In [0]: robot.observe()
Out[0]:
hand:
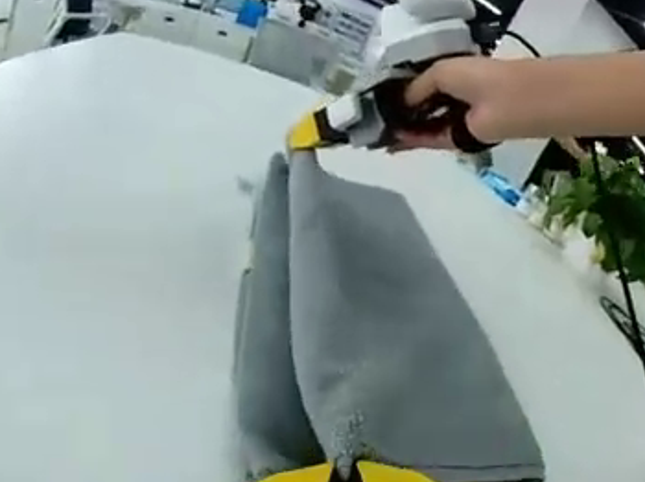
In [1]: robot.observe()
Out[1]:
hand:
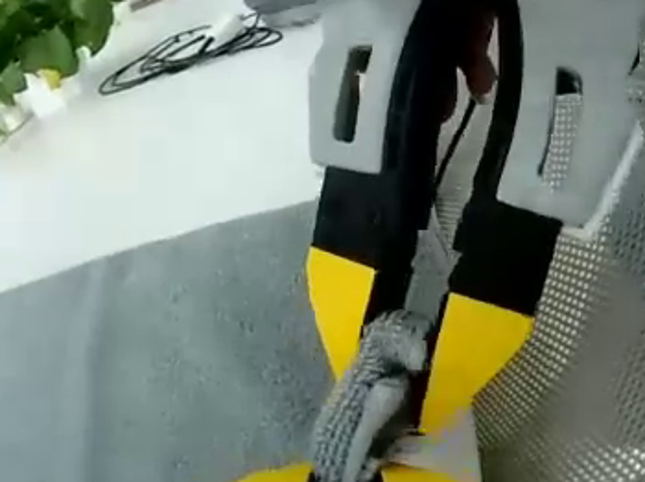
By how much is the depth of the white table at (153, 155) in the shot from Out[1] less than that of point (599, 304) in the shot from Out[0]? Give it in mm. 307
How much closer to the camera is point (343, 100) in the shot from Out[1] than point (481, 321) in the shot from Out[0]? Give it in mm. 253
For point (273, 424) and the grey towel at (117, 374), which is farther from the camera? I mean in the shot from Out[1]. grey towel at (117, 374)
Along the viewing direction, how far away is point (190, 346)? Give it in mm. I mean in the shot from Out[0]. 193
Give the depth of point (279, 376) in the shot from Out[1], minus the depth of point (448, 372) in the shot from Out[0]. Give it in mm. -75
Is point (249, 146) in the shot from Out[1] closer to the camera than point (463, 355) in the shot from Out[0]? no
